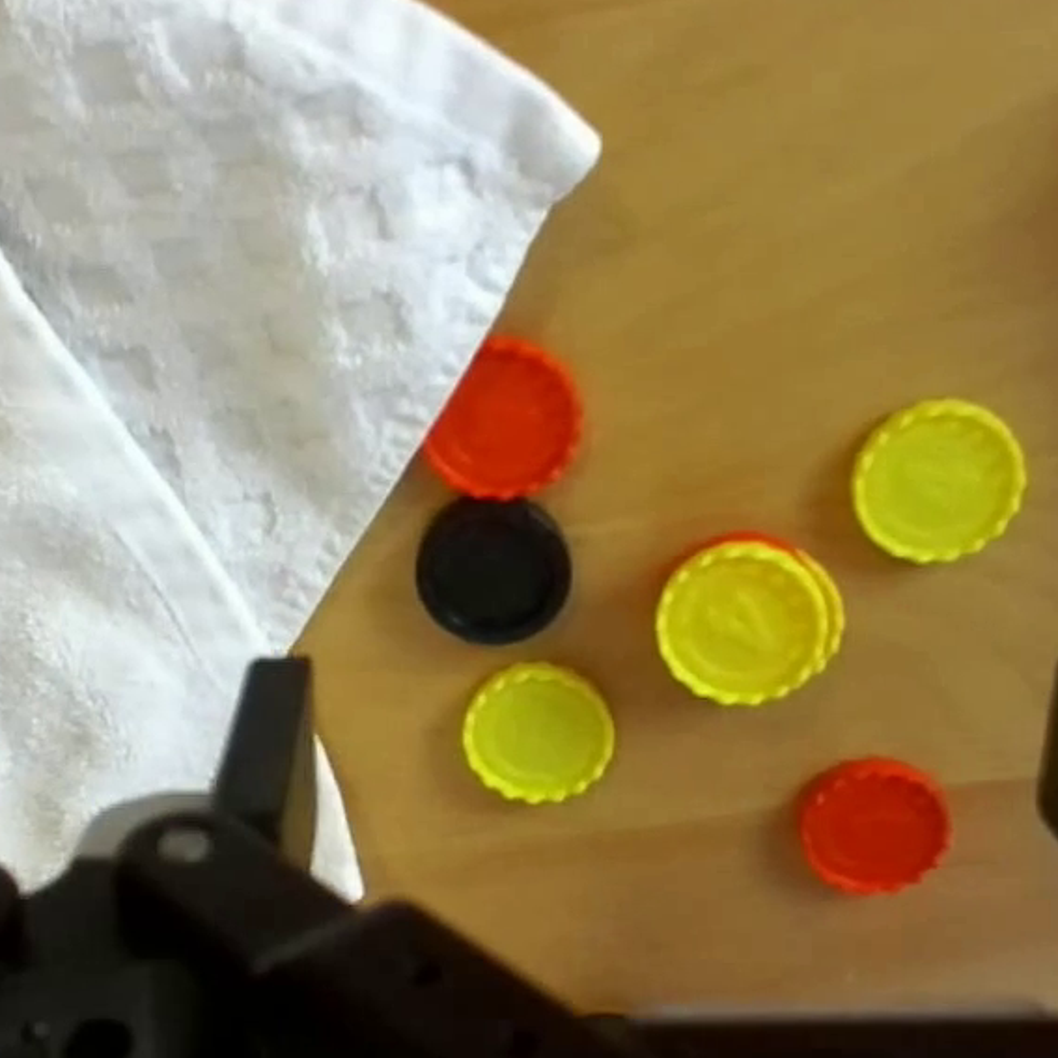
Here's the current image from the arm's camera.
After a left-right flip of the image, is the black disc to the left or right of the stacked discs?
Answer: right
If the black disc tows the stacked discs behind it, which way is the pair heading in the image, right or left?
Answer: left
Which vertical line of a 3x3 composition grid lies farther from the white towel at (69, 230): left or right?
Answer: right
